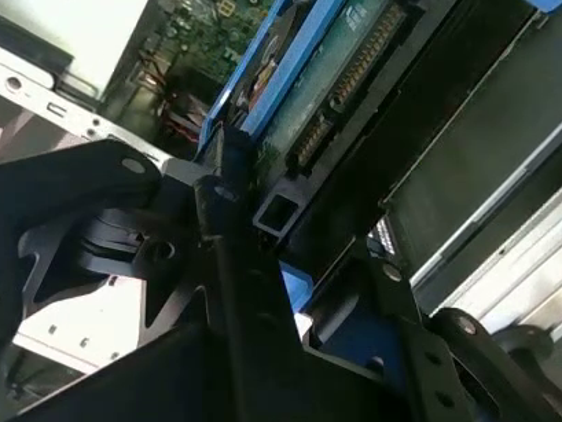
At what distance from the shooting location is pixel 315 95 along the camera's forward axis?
0.130m

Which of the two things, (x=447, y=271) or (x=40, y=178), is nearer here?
(x=40, y=178)

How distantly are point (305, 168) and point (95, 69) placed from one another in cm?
22.3

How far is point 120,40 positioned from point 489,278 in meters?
0.459

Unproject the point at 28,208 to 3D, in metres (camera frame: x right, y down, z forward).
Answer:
(-0.042, 0.000, 0.087)

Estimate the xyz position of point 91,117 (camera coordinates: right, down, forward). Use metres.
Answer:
(-0.110, -0.054, 0.308)

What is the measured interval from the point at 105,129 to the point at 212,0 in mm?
168

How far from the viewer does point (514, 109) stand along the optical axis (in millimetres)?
394

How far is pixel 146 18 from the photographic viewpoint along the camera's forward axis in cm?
33.3

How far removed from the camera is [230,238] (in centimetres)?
10.2

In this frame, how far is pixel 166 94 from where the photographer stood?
358mm

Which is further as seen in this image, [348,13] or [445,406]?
[348,13]

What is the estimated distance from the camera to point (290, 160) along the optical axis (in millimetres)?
128

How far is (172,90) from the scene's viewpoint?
14.48 inches

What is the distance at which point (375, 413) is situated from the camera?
8.8cm

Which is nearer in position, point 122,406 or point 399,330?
point 122,406

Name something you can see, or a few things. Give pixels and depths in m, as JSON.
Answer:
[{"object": "disk", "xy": [356, 65], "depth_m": 0.118}]

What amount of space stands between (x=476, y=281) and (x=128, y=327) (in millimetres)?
393
